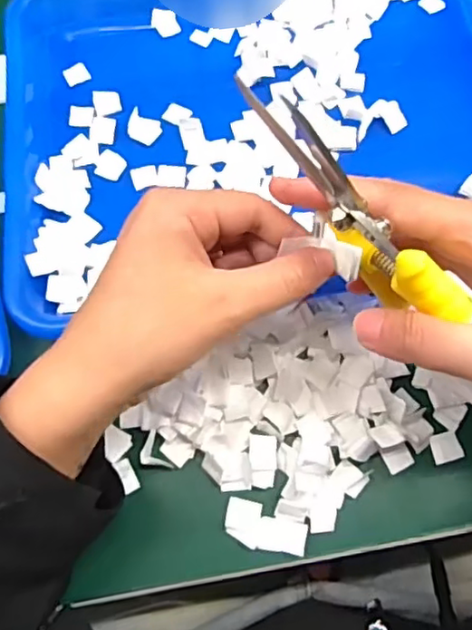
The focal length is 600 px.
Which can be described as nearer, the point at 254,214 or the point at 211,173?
the point at 254,214

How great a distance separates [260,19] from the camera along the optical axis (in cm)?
39.2

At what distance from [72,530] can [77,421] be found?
0.181 feet

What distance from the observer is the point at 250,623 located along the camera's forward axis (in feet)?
1.518

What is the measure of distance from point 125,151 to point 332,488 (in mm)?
229

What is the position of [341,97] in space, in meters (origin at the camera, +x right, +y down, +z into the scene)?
(0.069, -0.142, 0.376)

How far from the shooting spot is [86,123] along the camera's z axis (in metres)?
0.379

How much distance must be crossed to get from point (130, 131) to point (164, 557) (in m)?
0.242

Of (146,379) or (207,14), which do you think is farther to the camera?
(207,14)

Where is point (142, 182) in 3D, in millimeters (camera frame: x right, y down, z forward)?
(-58, -82, 366)

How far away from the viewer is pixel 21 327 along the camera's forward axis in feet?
1.054

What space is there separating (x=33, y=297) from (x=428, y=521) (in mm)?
239

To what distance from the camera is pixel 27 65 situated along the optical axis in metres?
0.376

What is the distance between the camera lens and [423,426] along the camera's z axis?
32.2 cm

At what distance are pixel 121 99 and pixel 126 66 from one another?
27 mm

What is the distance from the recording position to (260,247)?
0.273 metres

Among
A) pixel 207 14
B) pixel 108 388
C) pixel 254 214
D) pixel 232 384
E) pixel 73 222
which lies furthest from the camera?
pixel 207 14

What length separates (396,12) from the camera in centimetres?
39.8

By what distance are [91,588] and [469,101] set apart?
0.353 metres

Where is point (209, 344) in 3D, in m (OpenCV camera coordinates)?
(-0.010, 0.010, 0.237)

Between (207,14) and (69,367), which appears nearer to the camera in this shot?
(69,367)

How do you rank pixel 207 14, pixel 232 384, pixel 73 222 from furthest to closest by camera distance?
pixel 207 14
pixel 73 222
pixel 232 384

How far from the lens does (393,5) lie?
1.312 ft
